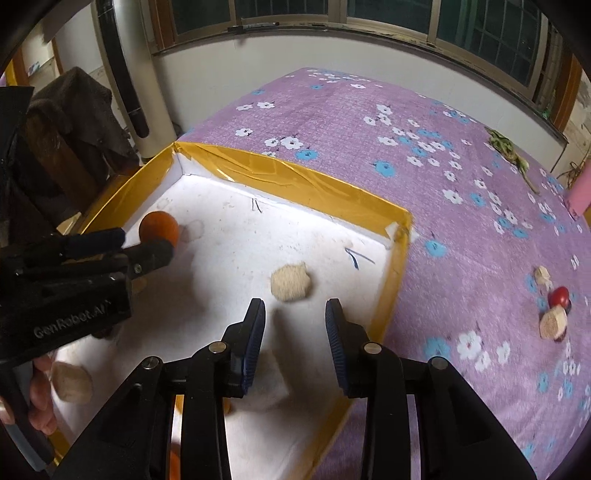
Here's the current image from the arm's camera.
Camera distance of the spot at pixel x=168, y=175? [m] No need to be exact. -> Estimated at 0.20 meters.
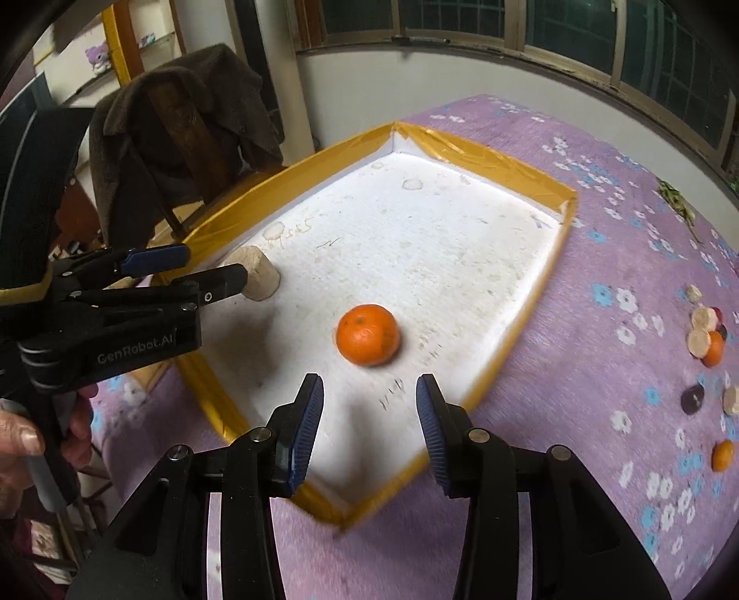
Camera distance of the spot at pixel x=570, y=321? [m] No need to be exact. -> Estimated at 0.17 meters.
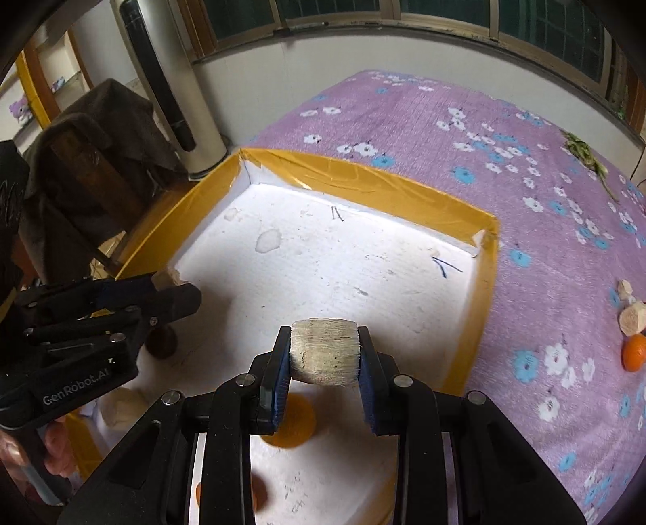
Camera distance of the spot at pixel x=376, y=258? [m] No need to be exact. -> Estimated at 0.17 meters.
